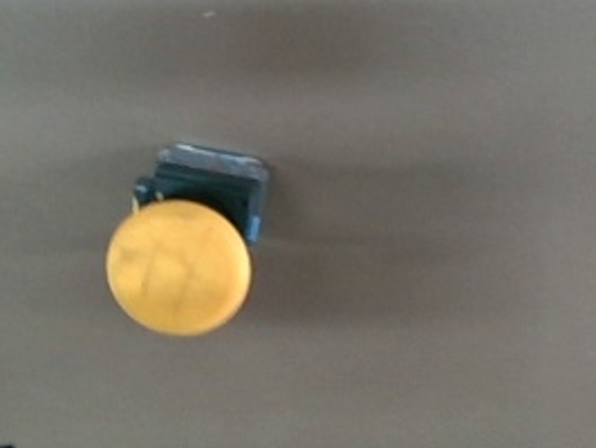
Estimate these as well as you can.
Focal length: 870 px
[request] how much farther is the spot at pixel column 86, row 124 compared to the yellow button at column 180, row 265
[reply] 67 millimeters
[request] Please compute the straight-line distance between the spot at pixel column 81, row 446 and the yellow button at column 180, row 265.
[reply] 141 millimeters
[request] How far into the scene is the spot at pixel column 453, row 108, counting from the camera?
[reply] 301 millimeters
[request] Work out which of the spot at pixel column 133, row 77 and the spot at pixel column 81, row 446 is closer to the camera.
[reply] the spot at pixel column 133, row 77
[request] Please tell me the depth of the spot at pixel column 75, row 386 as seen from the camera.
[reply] 338 millimeters
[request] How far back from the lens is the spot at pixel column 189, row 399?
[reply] 339 millimeters
